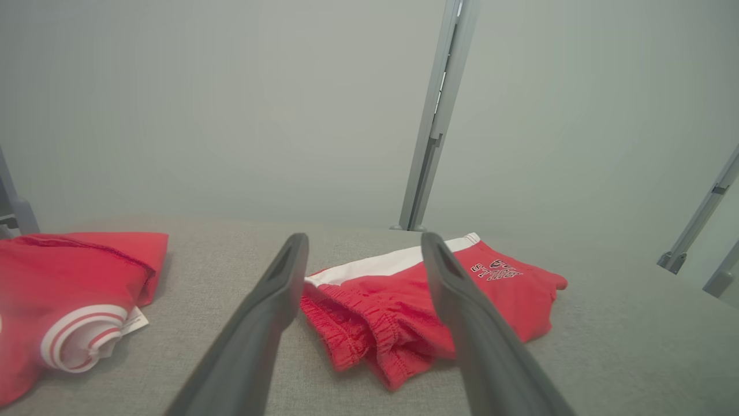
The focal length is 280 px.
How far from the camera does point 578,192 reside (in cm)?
80.1

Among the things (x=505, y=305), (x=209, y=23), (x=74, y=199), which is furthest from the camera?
(x=74, y=199)

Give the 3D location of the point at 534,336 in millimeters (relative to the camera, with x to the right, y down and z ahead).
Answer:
(158, 129, 269)

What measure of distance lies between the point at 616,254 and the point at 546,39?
480mm

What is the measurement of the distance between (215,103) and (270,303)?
64.1 centimetres

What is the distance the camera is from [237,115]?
2.006 feet

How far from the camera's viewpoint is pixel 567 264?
1.466 ft

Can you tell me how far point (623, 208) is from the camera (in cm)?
84.1

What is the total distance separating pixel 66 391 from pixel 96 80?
0.611 meters

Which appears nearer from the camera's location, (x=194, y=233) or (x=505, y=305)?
(x=505, y=305)

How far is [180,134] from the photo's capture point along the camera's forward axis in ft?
2.005

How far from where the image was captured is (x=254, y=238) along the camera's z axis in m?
0.392

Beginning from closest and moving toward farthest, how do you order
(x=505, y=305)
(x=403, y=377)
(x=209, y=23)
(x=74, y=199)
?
(x=403, y=377) → (x=505, y=305) → (x=209, y=23) → (x=74, y=199)

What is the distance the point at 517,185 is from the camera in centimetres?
77.2

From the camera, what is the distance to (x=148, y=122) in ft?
1.937

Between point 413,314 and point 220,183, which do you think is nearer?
point 413,314

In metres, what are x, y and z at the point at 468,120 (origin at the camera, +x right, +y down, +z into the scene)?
(0.240, -0.192, 0.687)

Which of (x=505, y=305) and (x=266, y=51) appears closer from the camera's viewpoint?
(x=505, y=305)

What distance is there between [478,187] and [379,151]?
289mm

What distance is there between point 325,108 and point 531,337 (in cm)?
55.1

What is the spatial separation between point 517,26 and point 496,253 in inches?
20.33

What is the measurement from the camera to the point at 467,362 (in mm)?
66

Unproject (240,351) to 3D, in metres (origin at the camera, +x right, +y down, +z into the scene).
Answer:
(-0.027, 0.032, 0.061)
